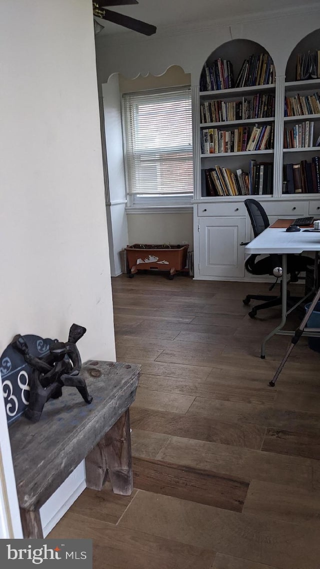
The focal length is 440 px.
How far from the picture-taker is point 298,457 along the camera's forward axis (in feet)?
5.87

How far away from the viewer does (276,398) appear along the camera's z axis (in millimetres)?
2264

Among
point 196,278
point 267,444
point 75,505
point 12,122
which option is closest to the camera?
point 12,122

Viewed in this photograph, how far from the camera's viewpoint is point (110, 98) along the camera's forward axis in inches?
201

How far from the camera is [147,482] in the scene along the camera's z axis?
169 cm

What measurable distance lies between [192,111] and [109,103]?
1.10 meters

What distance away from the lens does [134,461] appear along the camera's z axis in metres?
1.82

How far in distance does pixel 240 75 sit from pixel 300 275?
212 centimetres

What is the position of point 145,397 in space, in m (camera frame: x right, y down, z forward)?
(-0.08, 0.60, 2.34)

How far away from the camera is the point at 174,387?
8.02ft

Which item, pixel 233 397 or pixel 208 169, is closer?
pixel 233 397

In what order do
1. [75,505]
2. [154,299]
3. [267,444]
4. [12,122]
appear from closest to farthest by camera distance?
1. [12,122]
2. [75,505]
3. [267,444]
4. [154,299]

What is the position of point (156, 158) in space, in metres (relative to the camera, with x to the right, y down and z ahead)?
(-0.04, -1.52, 5.32)

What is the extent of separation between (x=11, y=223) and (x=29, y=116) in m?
0.32

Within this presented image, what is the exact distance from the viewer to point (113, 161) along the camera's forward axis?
17.2 feet

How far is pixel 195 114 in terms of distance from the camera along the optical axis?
15.0ft

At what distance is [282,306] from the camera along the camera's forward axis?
276 cm

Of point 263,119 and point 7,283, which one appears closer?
point 7,283

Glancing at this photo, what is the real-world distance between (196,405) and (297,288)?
2496 millimetres

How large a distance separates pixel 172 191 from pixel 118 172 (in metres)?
0.70

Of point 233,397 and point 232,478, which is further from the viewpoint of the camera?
point 233,397

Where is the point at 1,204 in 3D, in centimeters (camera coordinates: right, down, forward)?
(-42, -21, 117)

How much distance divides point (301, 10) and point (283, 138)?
112 cm
